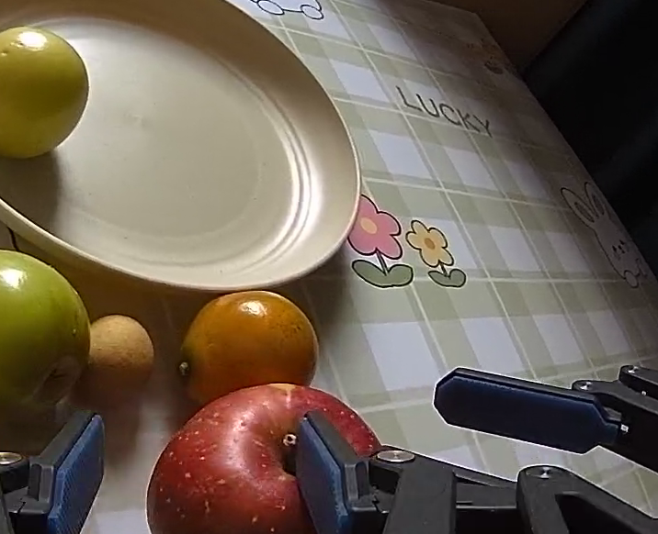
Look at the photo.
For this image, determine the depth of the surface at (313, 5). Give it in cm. Approx. 45.5 centimetres
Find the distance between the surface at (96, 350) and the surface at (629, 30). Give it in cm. Approx. 62.1 centimetres
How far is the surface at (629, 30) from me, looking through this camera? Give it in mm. Approx. 615 millimetres
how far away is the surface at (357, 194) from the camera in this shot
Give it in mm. Approx. 296 millimetres
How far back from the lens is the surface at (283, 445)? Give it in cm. Approx. 15.4 centimetres
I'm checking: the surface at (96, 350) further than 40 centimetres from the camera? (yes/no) No
